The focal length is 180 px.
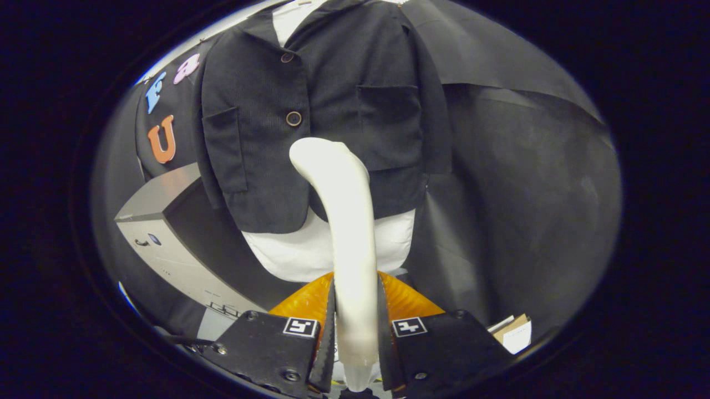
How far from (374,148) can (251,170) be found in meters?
0.163

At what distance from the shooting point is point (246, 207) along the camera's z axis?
8.74 inches

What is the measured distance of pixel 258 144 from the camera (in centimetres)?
18.5

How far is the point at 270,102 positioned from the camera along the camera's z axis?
0.159 metres

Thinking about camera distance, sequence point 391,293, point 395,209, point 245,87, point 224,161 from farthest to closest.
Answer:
point 395,209, point 224,161, point 245,87, point 391,293

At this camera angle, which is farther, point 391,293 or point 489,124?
point 489,124

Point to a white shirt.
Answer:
(299,252)

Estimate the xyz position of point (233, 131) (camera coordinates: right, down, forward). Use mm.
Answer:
(-161, -104, 167)

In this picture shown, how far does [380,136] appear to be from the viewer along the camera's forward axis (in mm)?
208

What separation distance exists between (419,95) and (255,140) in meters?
0.229

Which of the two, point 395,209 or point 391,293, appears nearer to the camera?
point 391,293

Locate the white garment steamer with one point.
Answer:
(346,221)

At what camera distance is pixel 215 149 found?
16.9 cm

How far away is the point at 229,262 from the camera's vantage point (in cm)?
31.4

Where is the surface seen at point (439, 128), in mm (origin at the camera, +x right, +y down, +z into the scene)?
(119, -126, 226)

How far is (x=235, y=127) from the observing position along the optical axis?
0.539 feet

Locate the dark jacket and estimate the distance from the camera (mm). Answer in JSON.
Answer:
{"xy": [327, 111], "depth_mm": 181}

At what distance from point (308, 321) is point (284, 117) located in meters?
0.220

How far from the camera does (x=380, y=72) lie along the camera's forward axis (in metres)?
0.163

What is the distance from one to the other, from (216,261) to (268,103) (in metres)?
0.373
